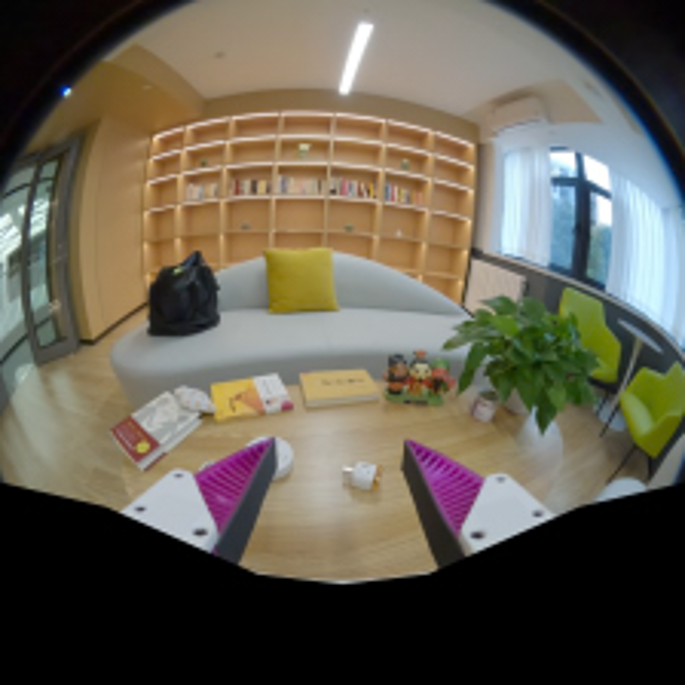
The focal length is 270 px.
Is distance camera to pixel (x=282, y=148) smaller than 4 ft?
No.
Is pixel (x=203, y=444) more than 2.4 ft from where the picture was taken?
No.
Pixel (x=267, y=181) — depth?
Approx. 8.1 ft.
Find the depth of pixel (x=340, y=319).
Approx. 4.7 ft.
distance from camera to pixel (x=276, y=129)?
Approx. 7.0 ft.
